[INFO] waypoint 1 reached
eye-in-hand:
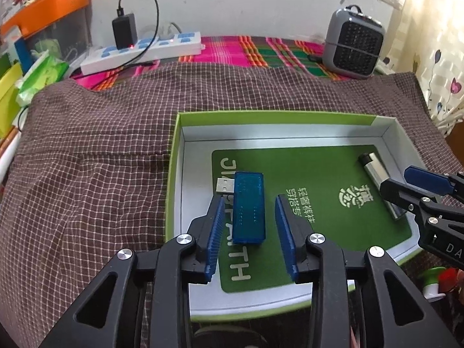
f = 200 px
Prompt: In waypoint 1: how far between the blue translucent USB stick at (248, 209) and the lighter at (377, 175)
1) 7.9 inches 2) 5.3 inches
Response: 2)

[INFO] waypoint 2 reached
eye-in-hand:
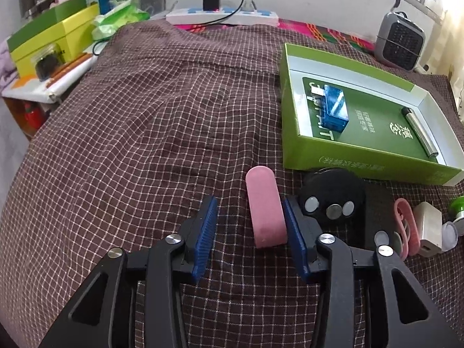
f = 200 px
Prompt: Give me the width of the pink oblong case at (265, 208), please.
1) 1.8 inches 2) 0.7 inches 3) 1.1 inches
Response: 2)

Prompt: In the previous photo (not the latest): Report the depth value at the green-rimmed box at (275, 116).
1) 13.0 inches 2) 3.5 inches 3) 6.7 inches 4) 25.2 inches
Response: 3)

